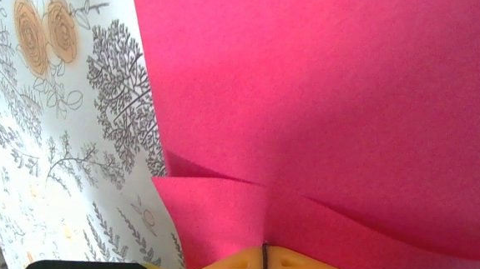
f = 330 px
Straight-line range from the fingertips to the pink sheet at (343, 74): 58 millimeters.
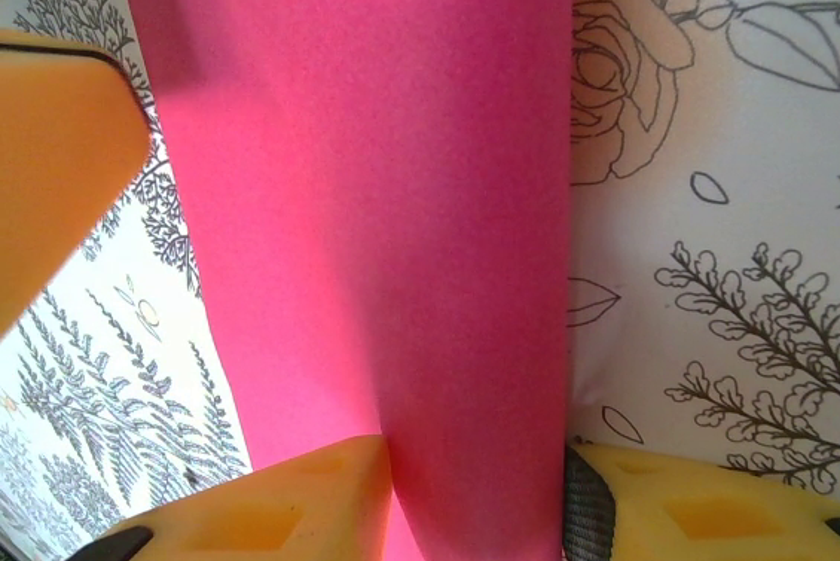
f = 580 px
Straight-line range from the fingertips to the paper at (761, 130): 64 millimeters.
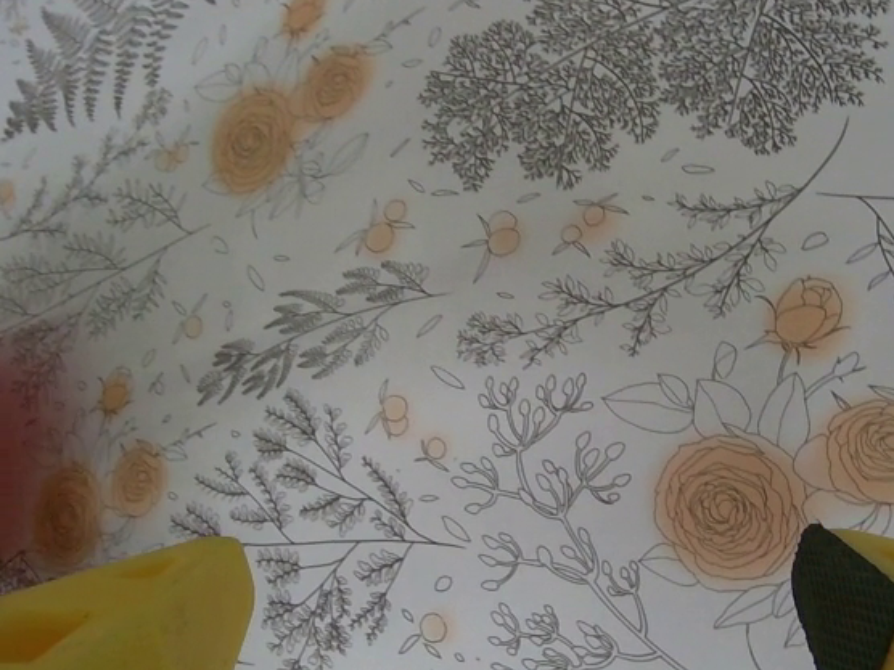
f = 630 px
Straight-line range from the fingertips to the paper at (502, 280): 120 millimeters.
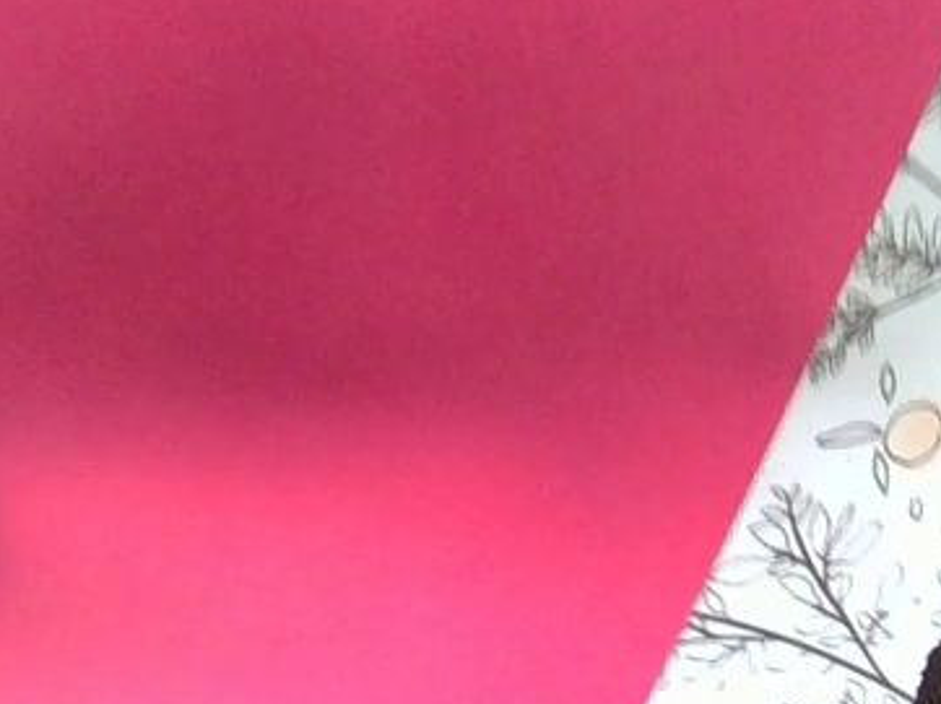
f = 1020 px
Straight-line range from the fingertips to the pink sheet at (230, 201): 53 millimeters.
